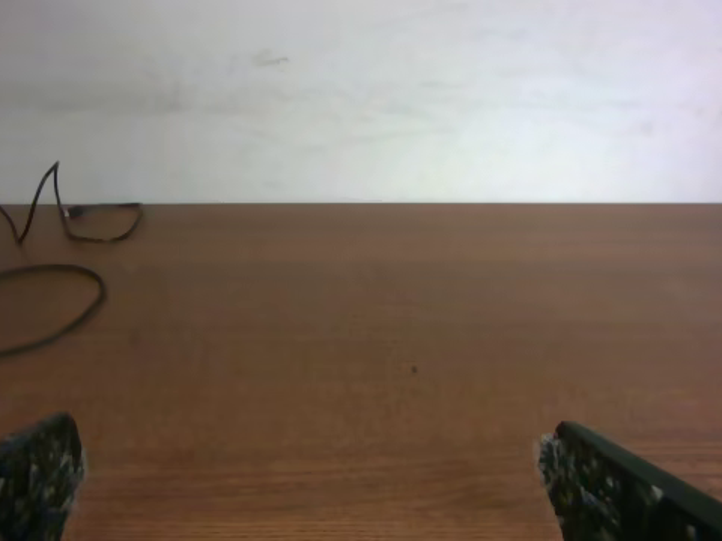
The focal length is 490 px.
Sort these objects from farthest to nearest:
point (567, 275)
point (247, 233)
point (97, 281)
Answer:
point (247, 233)
point (567, 275)
point (97, 281)

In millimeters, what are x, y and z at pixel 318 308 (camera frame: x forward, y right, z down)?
(428, -38, 34)

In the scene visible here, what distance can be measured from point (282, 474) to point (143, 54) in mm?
478

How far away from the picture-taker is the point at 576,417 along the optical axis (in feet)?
1.101

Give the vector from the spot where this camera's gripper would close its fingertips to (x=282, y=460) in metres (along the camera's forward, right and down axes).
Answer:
(0.195, -0.040, 0.081)

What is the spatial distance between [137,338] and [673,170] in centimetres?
66.0

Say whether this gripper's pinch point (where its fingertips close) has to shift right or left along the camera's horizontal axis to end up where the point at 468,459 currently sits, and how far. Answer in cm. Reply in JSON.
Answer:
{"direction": "right", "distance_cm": 7.3}

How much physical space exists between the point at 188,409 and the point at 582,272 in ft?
1.287

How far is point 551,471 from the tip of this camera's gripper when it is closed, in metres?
0.046

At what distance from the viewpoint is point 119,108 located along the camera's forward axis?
21.76 inches

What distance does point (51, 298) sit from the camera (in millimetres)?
420

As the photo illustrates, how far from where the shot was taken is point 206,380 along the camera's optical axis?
0.344 meters

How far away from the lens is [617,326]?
0.426m

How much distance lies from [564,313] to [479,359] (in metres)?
0.111

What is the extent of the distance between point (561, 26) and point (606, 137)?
0.149m

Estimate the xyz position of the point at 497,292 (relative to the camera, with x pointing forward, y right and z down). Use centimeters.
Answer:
(46.4, 12.5, 2.0)

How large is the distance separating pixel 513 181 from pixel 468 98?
125 mm

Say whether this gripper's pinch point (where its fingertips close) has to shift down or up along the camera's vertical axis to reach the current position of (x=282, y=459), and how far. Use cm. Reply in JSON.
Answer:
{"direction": "down", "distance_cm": 8.0}

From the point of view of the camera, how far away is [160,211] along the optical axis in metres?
0.591

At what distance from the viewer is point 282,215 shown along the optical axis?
0.590 meters

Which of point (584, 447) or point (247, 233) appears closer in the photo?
point (584, 447)

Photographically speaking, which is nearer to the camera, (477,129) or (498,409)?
(498,409)

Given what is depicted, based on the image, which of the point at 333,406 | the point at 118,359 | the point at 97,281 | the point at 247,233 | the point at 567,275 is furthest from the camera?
the point at 247,233

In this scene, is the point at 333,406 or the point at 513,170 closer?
the point at 333,406

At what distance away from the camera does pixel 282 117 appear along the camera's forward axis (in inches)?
22.60

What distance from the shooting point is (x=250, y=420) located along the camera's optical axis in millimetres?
315

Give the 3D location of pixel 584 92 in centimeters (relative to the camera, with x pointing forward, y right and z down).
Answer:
(58.6, 25.9, -20.8)
